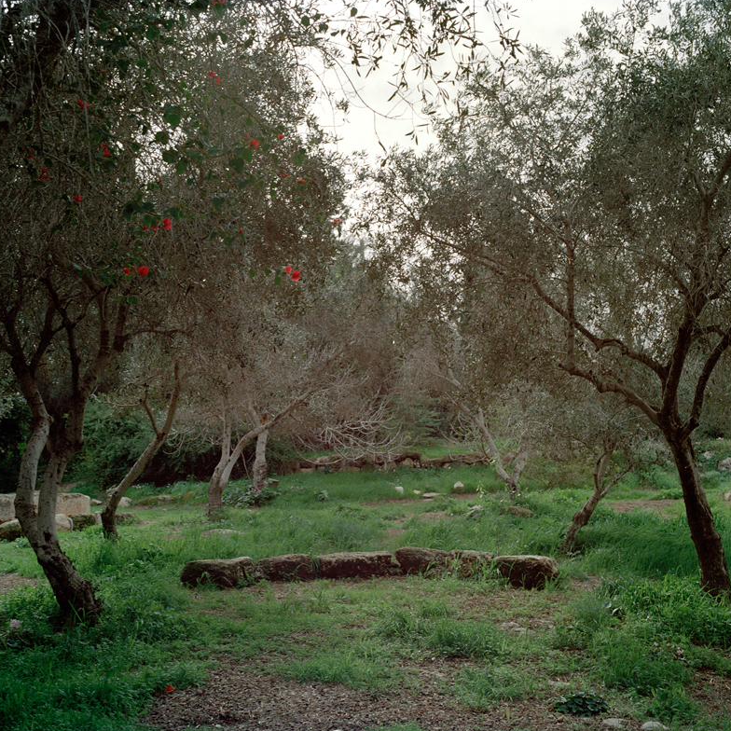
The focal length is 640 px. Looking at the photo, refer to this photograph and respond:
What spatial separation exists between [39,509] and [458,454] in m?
20.7

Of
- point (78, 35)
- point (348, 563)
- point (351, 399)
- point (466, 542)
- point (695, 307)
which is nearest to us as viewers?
point (78, 35)

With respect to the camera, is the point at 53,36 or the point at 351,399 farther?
the point at 351,399

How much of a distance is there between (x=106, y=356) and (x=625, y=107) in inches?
242

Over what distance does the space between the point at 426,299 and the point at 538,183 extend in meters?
1.90

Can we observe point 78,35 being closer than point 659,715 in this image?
Yes

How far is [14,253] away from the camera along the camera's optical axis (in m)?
6.23

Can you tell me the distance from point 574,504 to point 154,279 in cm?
1306

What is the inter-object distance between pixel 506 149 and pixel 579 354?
2.62 meters

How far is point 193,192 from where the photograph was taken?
6.18 meters

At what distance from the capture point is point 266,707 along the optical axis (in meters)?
5.23

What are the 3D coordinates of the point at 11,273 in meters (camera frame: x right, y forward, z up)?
(-3.73, 6.73, 0.97)

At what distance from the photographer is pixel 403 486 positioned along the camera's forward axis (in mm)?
22091

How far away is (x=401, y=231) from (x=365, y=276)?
812mm

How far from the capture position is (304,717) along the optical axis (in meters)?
5.07

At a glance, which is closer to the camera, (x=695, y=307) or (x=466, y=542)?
(x=695, y=307)

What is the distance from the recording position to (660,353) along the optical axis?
25.5 feet

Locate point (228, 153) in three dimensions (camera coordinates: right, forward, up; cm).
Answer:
(-95, 444, 147)

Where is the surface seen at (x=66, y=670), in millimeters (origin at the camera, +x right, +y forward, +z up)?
(-2564, 5457, -2620)

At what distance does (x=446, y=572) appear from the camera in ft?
32.3

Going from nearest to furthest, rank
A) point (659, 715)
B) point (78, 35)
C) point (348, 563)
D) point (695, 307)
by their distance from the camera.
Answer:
point (78, 35)
point (659, 715)
point (695, 307)
point (348, 563)

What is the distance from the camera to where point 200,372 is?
24.2 feet

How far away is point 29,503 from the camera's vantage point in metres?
6.57
